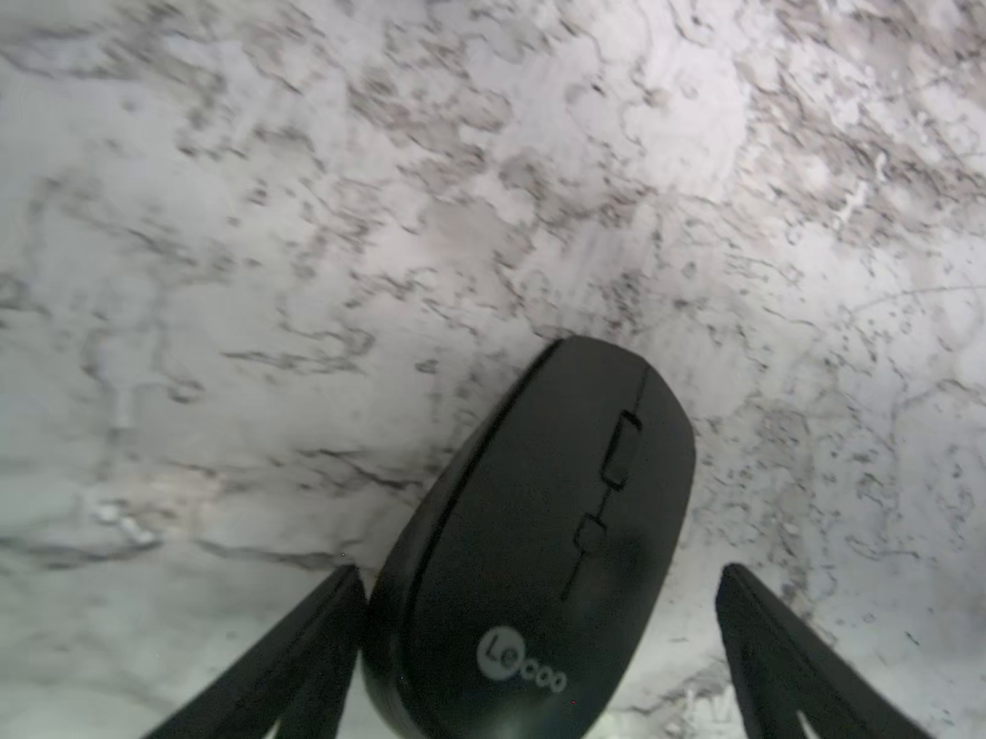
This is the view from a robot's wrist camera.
The black mouse at pixel 526,565 sits 8.7 cm from the camera.
I need to move sideways to line up with the black mouse at pixel 526,565, and the move is 0.5 cm to the left.
